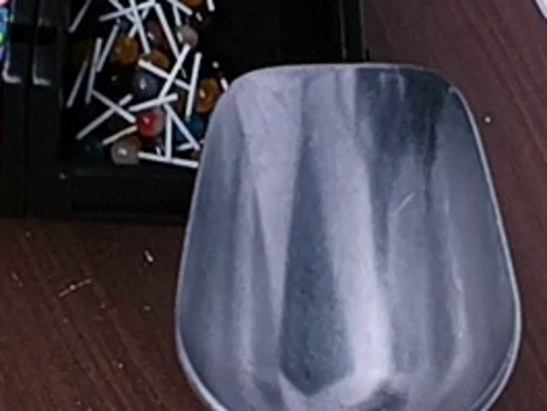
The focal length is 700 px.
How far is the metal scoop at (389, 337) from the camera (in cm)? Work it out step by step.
True size ≈ 5.4 cm
Opposite edges: (178, 337), (519, 337)
Size in the image = 519 − 178 = 341 px
Distance = focal length × true size ÷ size in the image = 700 × 5.4 ÷ 341 = 11.1 cm
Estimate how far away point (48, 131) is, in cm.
23.4
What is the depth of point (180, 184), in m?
0.268
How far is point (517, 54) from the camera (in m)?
0.576
